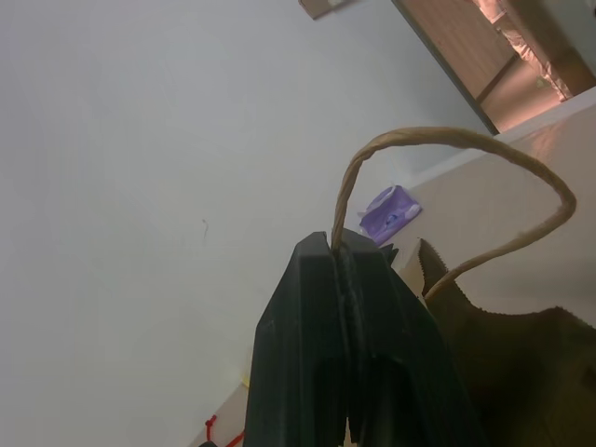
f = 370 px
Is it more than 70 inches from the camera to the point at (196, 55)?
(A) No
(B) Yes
(A)
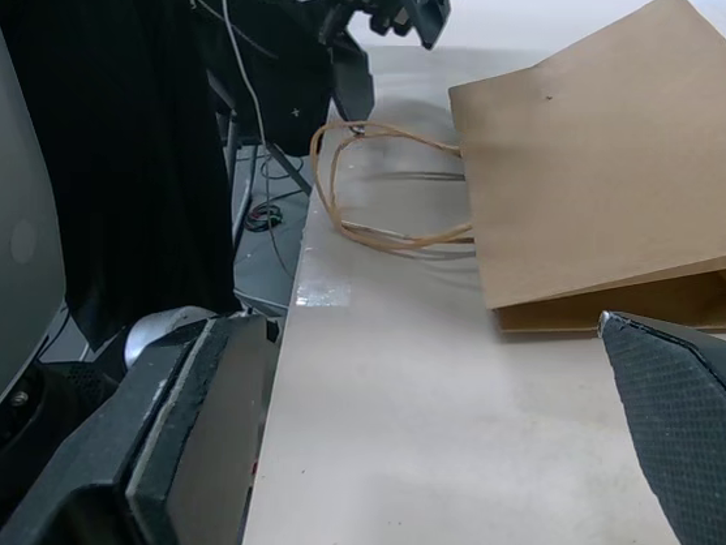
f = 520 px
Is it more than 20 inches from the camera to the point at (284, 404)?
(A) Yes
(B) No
(B)
